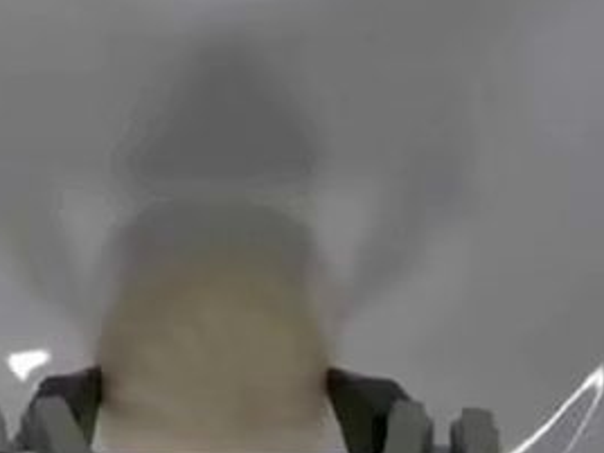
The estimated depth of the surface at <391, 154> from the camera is 25.9 cm.
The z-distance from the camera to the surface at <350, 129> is 25.7 cm.
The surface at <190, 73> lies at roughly 24.5 cm from the camera.
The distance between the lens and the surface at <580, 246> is 26.2 cm.
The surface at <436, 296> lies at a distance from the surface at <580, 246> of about 4.9 cm.
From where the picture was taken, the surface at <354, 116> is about 25.7 cm away.
